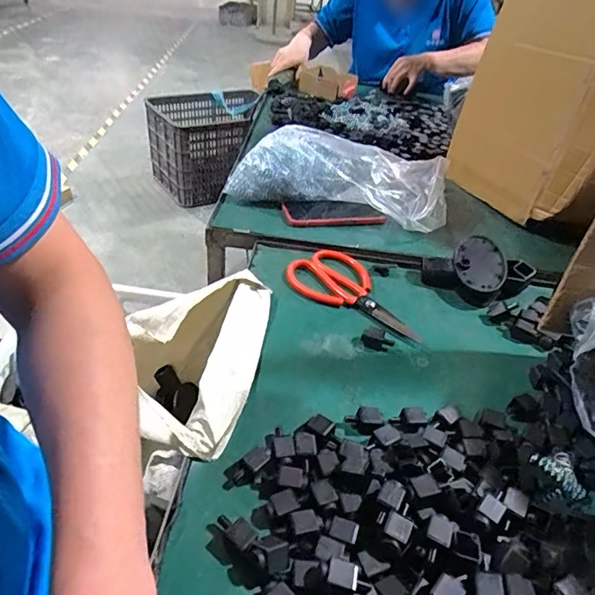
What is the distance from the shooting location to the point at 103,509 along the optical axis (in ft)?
0.82

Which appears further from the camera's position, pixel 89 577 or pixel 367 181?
pixel 367 181

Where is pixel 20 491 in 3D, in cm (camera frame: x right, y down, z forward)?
(-22.0, 15.4, 37.1)

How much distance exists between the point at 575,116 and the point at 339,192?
40.6cm

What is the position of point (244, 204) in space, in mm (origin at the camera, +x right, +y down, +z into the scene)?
(-83, -147, 736)

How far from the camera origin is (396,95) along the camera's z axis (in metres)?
1.21

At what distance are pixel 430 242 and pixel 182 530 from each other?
0.52 meters

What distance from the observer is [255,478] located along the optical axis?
0.39 m

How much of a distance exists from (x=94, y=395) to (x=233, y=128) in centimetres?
193.8

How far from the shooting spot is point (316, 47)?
1406 mm

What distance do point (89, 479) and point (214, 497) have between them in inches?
5.75

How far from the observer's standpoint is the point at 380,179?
2.361ft

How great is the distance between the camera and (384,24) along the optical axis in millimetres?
1318

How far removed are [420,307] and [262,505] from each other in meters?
0.33

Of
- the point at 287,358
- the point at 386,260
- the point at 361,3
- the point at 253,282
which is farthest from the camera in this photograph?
the point at 361,3

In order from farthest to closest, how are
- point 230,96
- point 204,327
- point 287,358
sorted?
1. point 230,96
2. point 204,327
3. point 287,358

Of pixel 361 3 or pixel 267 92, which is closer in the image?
pixel 267 92

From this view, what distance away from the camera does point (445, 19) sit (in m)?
1.26

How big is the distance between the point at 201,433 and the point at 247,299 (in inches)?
7.75

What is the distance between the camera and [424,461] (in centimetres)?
39.5

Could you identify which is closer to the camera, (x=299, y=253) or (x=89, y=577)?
(x=89, y=577)

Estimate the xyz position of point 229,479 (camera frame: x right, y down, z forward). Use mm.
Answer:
(-57, 153, 393)

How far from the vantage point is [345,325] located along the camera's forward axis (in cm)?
55.0
